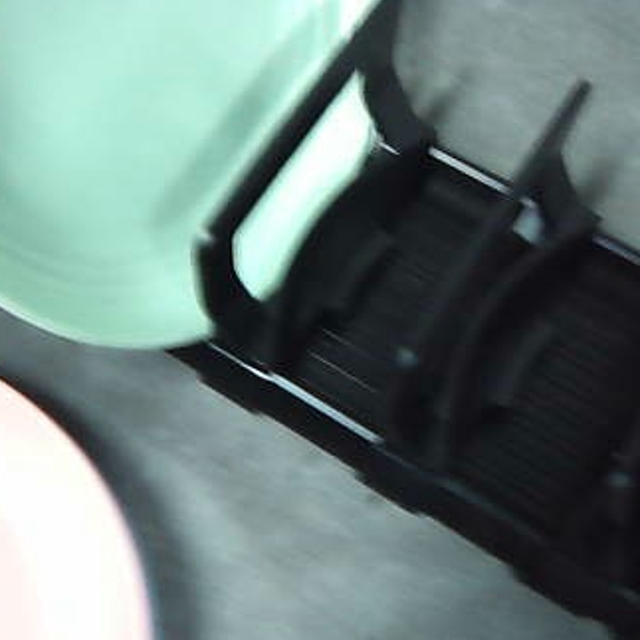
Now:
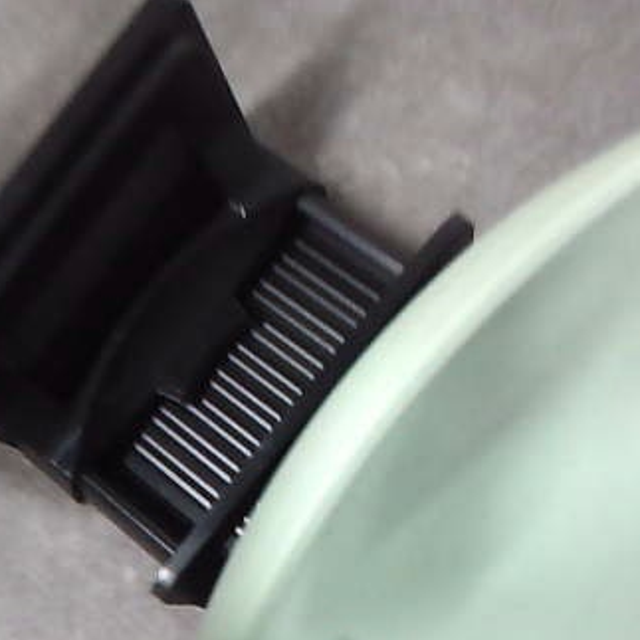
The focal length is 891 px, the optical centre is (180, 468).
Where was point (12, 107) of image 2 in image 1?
out of view
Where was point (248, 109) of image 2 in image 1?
out of view
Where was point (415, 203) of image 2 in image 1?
out of view
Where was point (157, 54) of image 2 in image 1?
out of view
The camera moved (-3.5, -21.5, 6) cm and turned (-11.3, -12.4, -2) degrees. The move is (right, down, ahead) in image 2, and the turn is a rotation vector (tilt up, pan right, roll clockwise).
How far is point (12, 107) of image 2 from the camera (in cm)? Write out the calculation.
Match in image 1: out of view, so can't triangulate
Depth ≈ 30.1 cm
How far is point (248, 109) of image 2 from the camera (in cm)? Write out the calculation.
Match in image 1: out of view, so can't triangulate
Depth ≈ 28.0 cm
